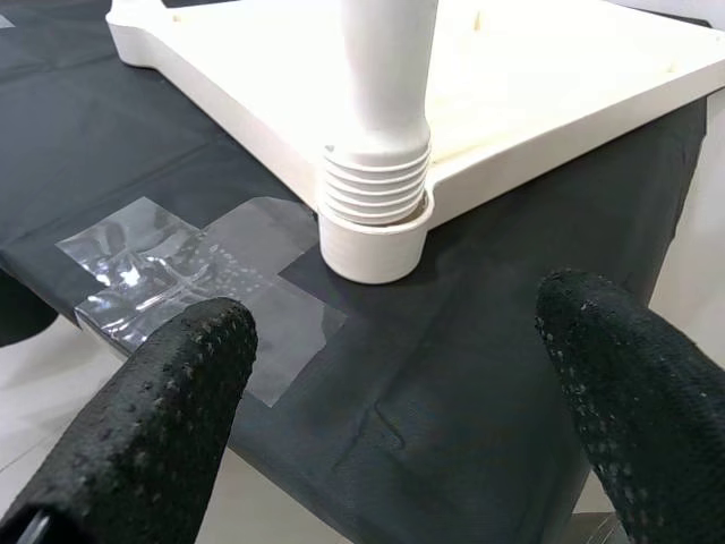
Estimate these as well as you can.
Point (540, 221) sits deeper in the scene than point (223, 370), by 185 millimeters.
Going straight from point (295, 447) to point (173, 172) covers 188 millimeters.
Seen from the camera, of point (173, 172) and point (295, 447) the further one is point (173, 172).
